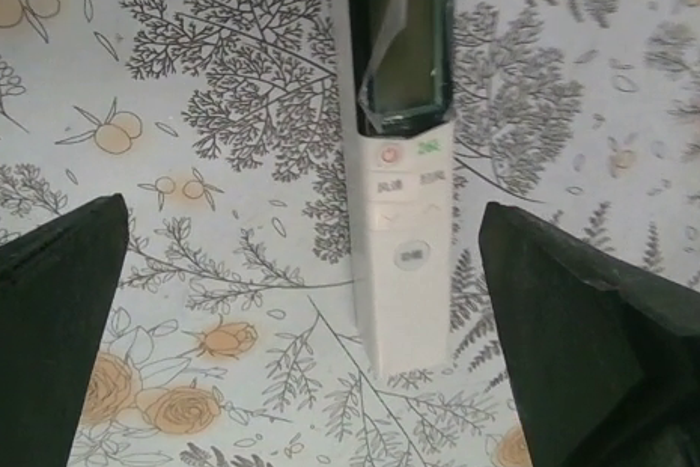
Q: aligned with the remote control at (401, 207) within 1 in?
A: Nope.
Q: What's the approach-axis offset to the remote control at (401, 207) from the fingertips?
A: Roughly 1.1 in.
